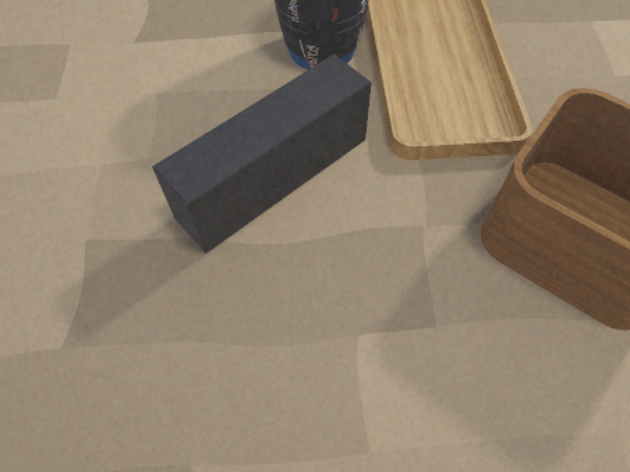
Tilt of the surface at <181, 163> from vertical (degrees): 90 deg
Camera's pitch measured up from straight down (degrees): 30 deg
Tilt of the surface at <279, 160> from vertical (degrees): 0 deg
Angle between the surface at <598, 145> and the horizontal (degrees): 90 deg
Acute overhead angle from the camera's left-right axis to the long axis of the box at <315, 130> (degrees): 41 deg
